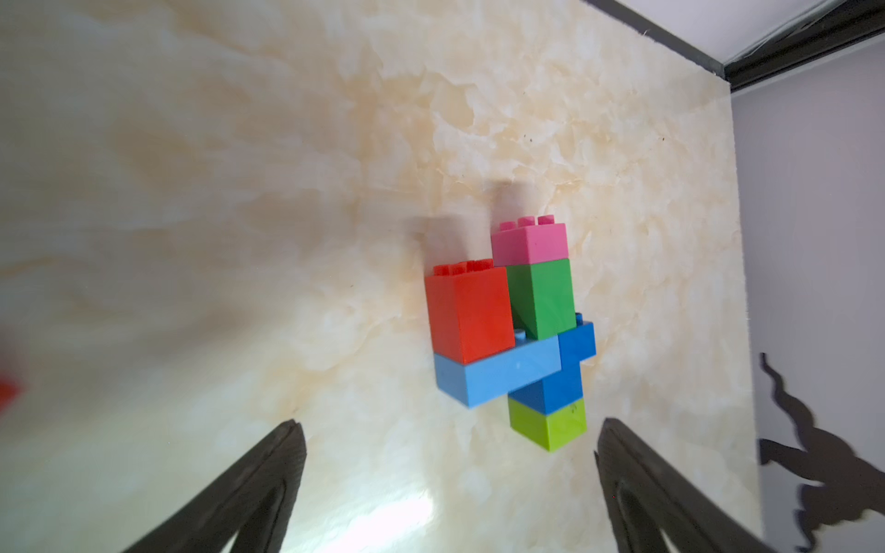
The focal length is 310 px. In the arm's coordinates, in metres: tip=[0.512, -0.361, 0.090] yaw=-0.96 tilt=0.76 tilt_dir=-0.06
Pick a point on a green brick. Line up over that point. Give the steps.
Green brick: pixel (542, 296)
Where the gripper would land: (375, 385)
Error right in the picture ~ 0.087 m
Error up in the picture ~ 0.042 m
Picture right, in the arm's axes = (cos(yaw), sin(yaw)) = (cos(-0.96), sin(-0.96)) = (0.574, -0.819)
Picture up, in the arm's axes = (-sin(yaw), cos(yaw)) = (0.819, 0.574)
Move = error right * picture right + error up * picture up = 0.087 * (0.574, -0.819) + 0.042 * (0.819, 0.574) = (0.084, -0.047) m
Goal = tip + move = (0.512, -0.361) + (0.084, -0.047) = (0.596, -0.408) m
Length of the move = sqrt(0.084**2 + (-0.047)**2) = 0.096 m
Already lined up (within 0.02 m)? 0.096 >= 0.02, so no
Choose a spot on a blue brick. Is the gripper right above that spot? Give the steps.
Blue brick: pixel (474, 383)
Where the gripper would land: (375, 385)
Error right in the picture ~ 0.041 m
Error up in the picture ~ 0.002 m
Picture right, in the arm's axes = (cos(yaw), sin(yaw)) = (cos(-0.96), sin(-0.96)) = (0.574, -0.819)
Picture up, in the arm's axes = (-sin(yaw), cos(yaw)) = (0.819, 0.574)
Move = error right * picture right + error up * picture up = 0.041 * (0.574, -0.819) + 0.002 * (0.819, 0.574) = (0.025, -0.032) m
Goal = tip + move = (0.512, -0.361) + (0.025, -0.032) = (0.537, -0.393) m
Length of the move = sqrt(0.025**2 + (-0.032)**2) = 0.041 m
Lined up (within 0.02 m)? 0.041 >= 0.02, so no
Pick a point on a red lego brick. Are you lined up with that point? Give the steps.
Red lego brick: pixel (468, 294)
Where the gripper would land: (375, 385)
Error right in the picture ~ 0.037 m
Error up in the picture ~ 0.042 m
Picture right, in the arm's axes = (cos(yaw), sin(yaw)) = (cos(-0.96), sin(-0.96)) = (0.574, -0.819)
Picture up, in the arm's axes = (-sin(yaw), cos(yaw)) = (0.819, 0.574)
Move = error right * picture right + error up * picture up = 0.037 * (0.574, -0.819) + 0.042 * (0.819, 0.574) = (0.056, -0.006) m
Goal = tip + move = (0.512, -0.361) + (0.056, -0.006) = (0.568, -0.367) m
Length of the move = sqrt(0.056**2 + (-0.006)**2) = 0.056 m
Lined up (within 0.02 m)? 0.056 >= 0.02, so no
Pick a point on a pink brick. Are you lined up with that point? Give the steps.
Pink brick: pixel (527, 243)
Where the gripper would land: (375, 385)
Error right in the picture ~ 0.075 m
Error up in the picture ~ 0.070 m
Picture right, in the arm's axes = (cos(yaw), sin(yaw)) = (cos(-0.96), sin(-0.96)) = (0.574, -0.819)
Picture up, in the arm's axes = (-sin(yaw), cos(yaw)) = (0.819, 0.574)
Move = error right * picture right + error up * picture up = 0.075 * (0.574, -0.819) + 0.070 * (0.819, 0.574) = (0.100, -0.021) m
Goal = tip + move = (0.512, -0.361) + (0.100, -0.021) = (0.612, -0.382) m
Length of the move = sqrt(0.100**2 + (-0.021)**2) = 0.102 m
Lined up (within 0.02 m)? 0.102 >= 0.02, so no
